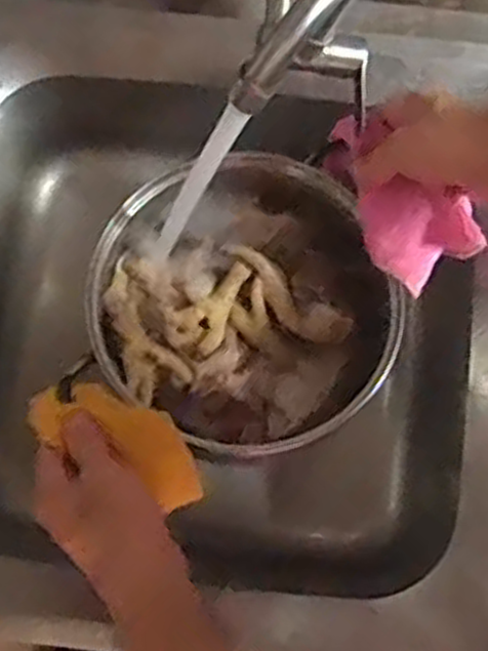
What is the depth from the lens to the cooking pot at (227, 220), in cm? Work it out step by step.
Edge pixels: (85, 305), (411, 305)
True span parallel to the image plane ≈ 25.4 cm
Span in pixels = 411 - 85 = 326 px
Focal length ≈ 810 px
Distance = focal length × true span / span in pixels = 810 × 25.4 / 326 = 63.1 cm
